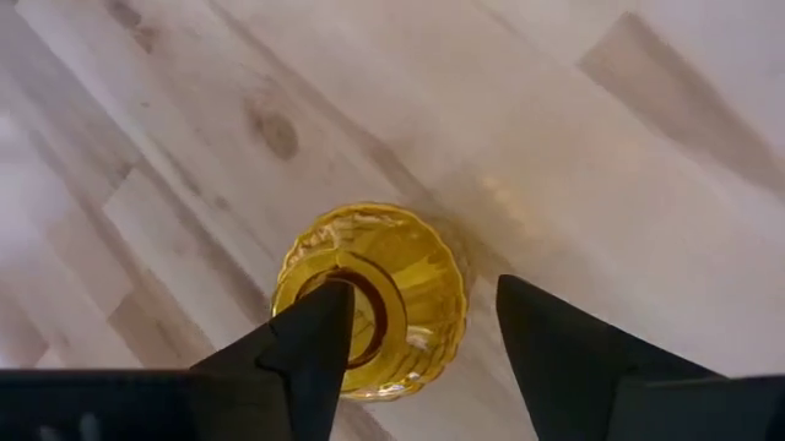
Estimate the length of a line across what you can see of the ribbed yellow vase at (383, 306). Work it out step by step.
Physical size: about 5.4 cm
Edges: (313, 224), (439, 372)
Size in pixels = sqrt((439 - 313)^2 + (372 - 224)^2) = 194 px
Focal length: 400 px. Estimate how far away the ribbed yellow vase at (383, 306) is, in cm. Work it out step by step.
Distance = focal length * physical size / size in pixels = 400 * 5.4 / 194 = 11.1 cm
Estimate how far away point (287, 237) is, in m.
0.202
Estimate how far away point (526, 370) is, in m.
0.088
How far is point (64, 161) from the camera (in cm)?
23.5
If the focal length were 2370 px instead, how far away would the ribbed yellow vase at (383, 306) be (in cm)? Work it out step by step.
Distance = focal length * physical size / size in pixels = 2370 * 5.4 / 194 = 66.0 cm
